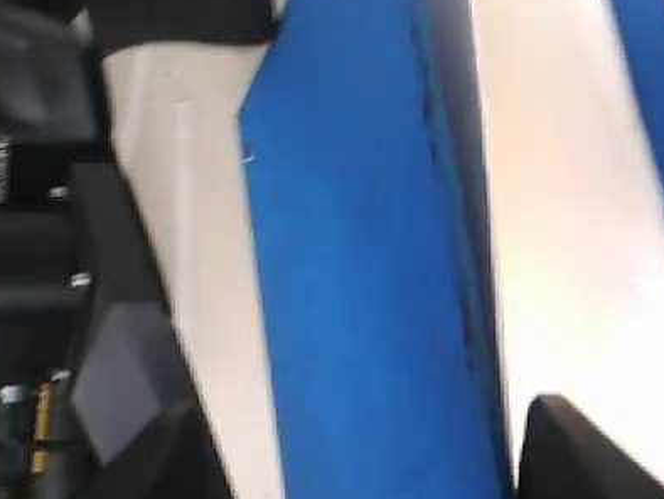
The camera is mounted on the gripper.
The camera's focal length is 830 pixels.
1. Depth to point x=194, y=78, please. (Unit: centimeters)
39.1 centimeters
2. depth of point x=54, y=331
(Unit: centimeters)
44.7 centimeters
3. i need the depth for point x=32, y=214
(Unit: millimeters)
447 millimeters
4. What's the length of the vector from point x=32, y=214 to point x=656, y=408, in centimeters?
36.6 centimeters
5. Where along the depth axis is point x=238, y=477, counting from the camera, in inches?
13.6 inches
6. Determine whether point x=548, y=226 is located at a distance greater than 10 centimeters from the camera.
yes
